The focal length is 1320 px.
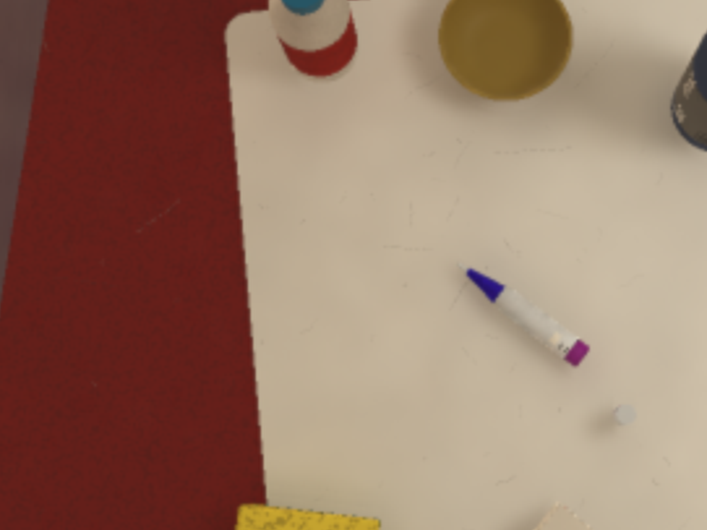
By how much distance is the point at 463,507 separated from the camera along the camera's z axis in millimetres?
909

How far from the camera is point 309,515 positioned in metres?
0.88

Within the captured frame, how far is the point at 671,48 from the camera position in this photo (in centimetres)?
94.4

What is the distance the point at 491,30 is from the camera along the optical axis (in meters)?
0.95

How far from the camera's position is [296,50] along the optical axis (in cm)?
89.6

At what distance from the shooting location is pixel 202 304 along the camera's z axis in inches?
37.34

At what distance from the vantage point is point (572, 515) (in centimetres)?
86.0

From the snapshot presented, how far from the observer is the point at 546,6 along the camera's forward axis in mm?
939
